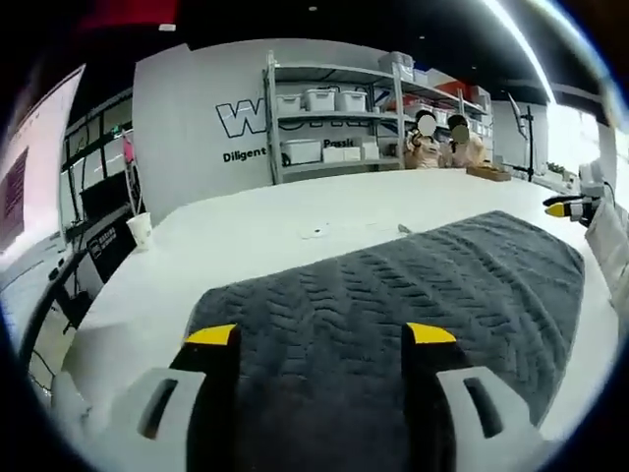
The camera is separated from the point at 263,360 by 152 mm.
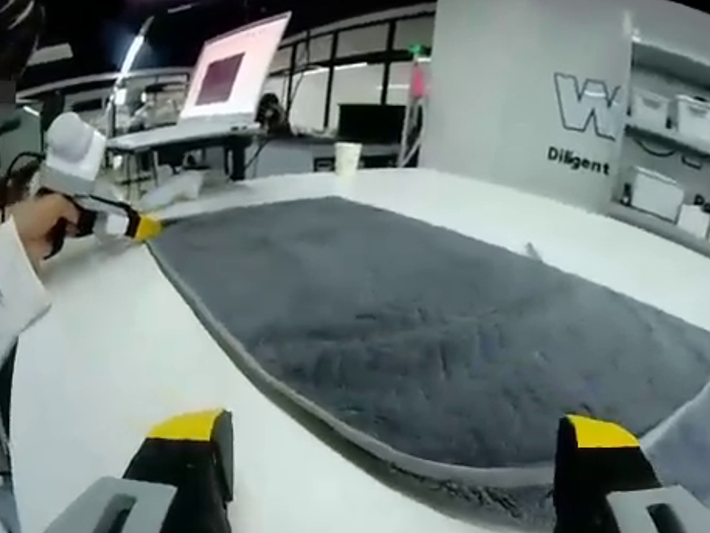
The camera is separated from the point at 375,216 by 475 mm.
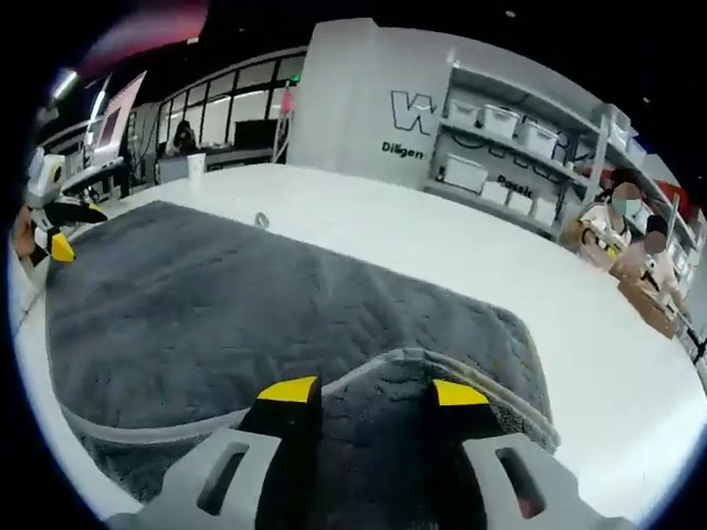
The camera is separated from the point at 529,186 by 1947 mm.
